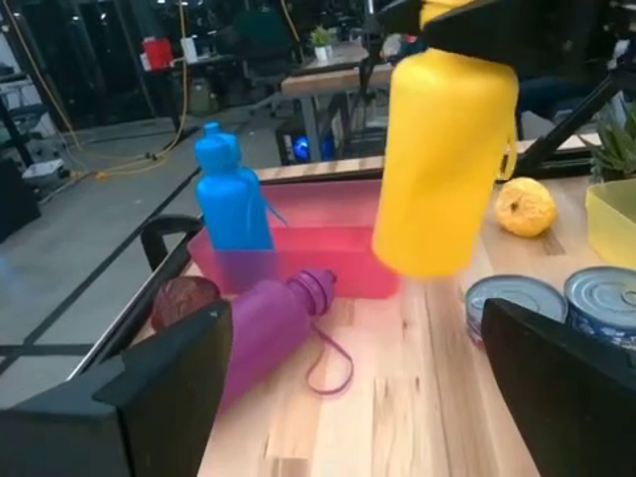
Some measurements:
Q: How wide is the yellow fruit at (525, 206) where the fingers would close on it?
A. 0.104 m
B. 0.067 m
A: B
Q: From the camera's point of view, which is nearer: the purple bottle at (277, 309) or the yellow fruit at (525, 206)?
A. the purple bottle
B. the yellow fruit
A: A
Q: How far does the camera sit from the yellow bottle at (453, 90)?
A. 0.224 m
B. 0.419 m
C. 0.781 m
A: A
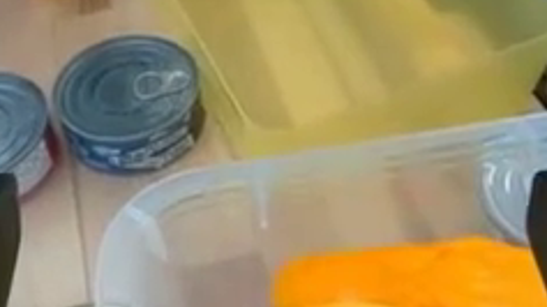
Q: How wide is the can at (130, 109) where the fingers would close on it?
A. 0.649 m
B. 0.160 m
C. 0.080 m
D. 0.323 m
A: C
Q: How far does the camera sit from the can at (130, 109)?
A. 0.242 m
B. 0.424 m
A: B
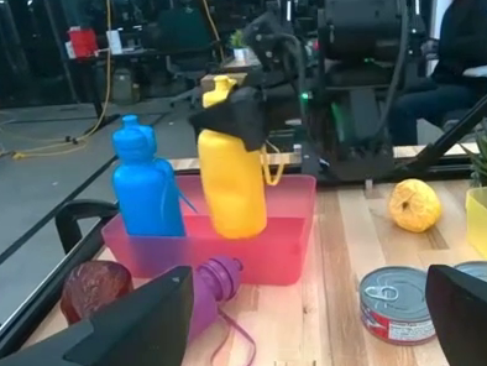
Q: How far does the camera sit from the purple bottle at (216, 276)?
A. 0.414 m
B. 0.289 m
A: A
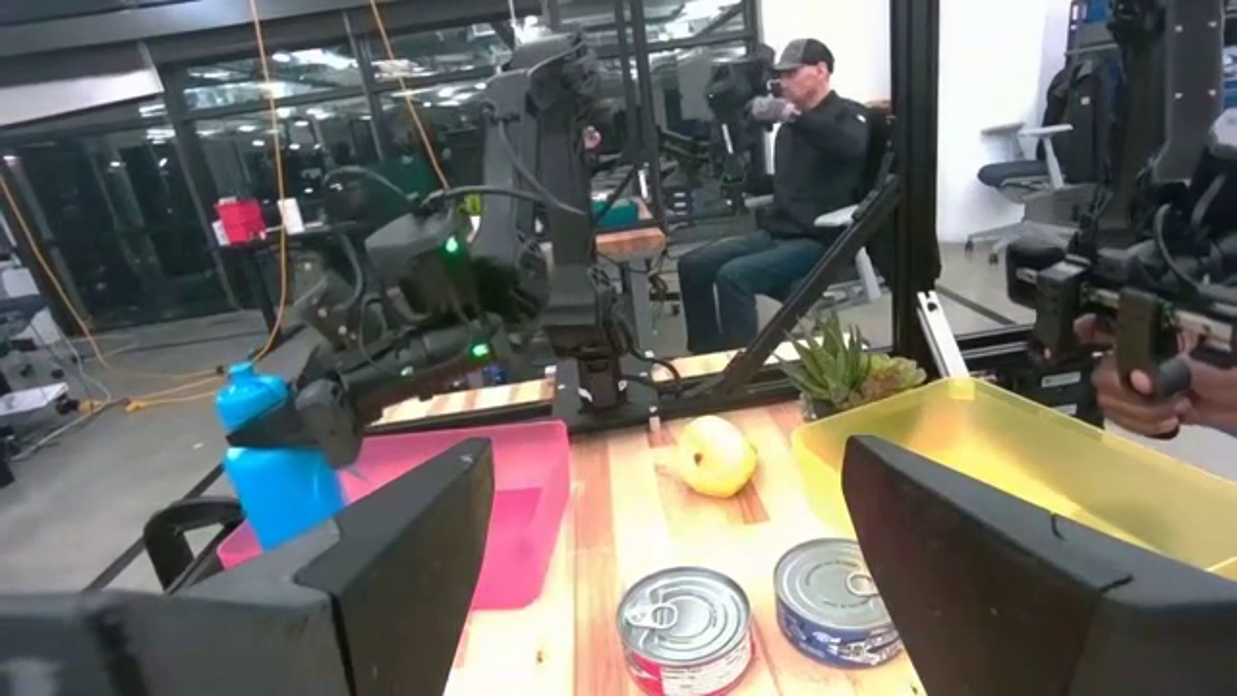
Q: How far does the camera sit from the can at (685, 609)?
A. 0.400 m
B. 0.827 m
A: A
